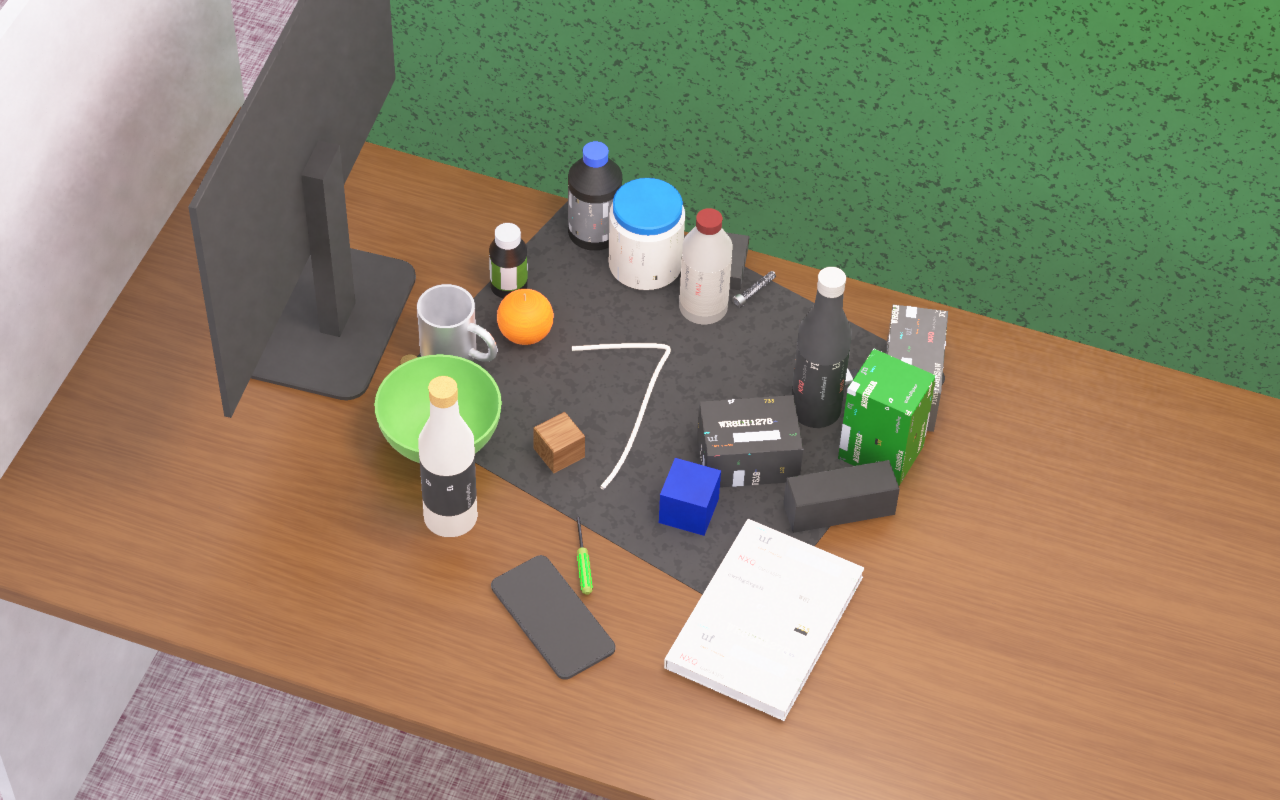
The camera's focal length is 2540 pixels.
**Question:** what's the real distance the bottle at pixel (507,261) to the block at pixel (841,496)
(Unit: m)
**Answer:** 0.50 m

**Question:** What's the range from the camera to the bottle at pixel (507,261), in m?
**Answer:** 2.99 m

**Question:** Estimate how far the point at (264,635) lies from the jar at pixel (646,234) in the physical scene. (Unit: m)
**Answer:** 0.65 m

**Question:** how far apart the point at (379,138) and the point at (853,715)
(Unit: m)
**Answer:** 1.29 m

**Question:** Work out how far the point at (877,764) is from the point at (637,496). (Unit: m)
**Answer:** 0.42 m

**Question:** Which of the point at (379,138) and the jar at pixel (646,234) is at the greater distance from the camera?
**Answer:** the point at (379,138)

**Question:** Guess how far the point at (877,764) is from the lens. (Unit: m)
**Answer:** 2.66 m

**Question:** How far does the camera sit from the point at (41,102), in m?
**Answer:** 2.70 m

